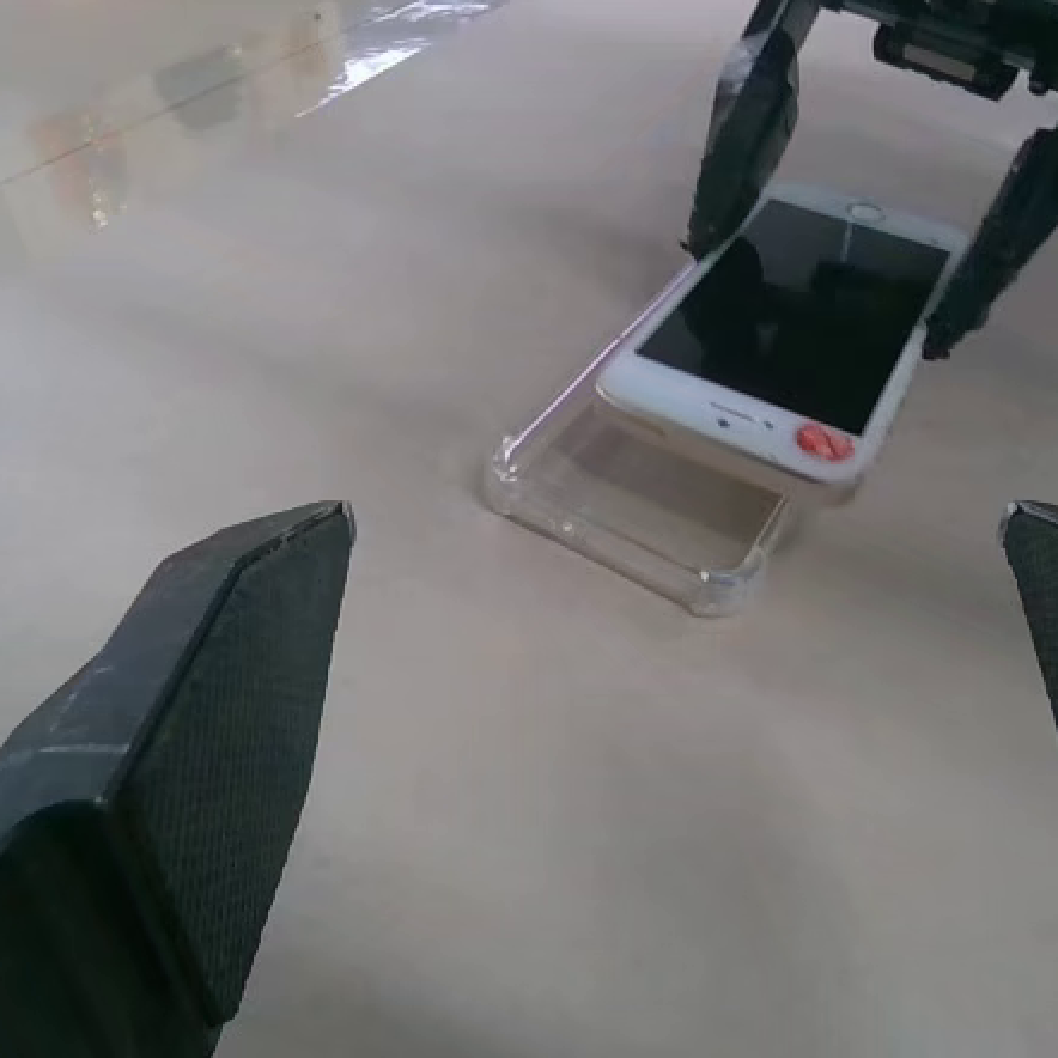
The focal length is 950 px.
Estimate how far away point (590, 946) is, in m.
0.121
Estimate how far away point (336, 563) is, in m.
0.097
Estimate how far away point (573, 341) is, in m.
0.218
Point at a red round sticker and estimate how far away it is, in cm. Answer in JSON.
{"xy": [817, 441], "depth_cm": 18.4}
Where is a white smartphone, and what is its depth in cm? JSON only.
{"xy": [781, 357], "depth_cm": 20.4}
